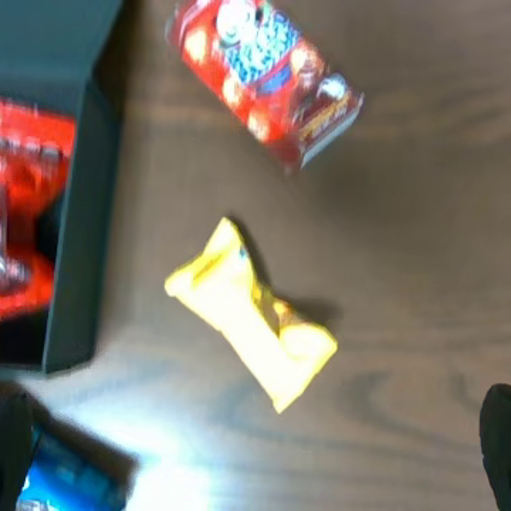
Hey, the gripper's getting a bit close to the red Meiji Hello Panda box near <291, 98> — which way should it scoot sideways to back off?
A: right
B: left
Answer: B: left
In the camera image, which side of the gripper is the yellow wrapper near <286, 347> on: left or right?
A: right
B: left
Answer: A: right
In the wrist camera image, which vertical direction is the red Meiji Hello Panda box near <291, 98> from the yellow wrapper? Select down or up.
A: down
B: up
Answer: B: up
